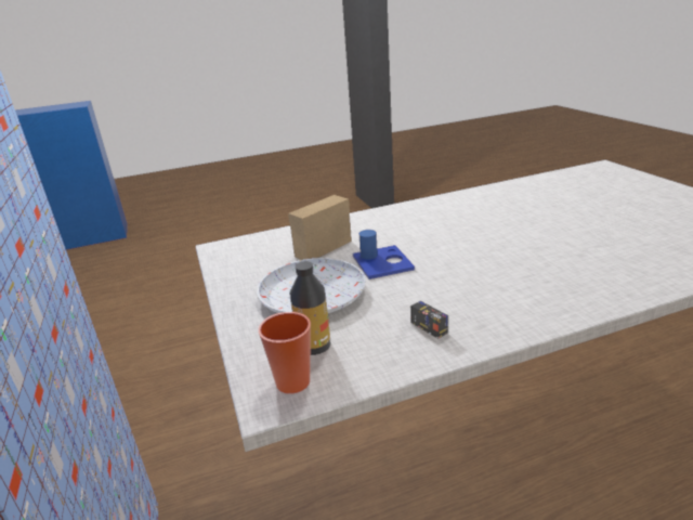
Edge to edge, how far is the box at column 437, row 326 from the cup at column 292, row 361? 221 mm.
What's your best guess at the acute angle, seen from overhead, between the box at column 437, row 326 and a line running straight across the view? 52°.
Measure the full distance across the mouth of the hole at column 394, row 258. 40 mm.
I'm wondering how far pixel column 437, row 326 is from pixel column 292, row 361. 274 mm.
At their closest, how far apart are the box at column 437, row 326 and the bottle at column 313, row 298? 155 mm.
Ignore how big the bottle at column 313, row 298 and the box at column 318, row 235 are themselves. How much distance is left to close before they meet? 293 mm.
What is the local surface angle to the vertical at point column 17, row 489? 0°.
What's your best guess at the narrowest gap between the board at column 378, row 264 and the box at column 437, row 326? 178 mm.
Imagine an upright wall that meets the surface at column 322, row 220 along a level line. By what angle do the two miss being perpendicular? 90°.
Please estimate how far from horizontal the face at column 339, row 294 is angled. 0°.
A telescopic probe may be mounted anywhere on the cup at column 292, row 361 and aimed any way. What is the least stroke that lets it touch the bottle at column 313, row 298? 31 mm.
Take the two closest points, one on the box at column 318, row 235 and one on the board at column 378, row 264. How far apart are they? 61 mm.
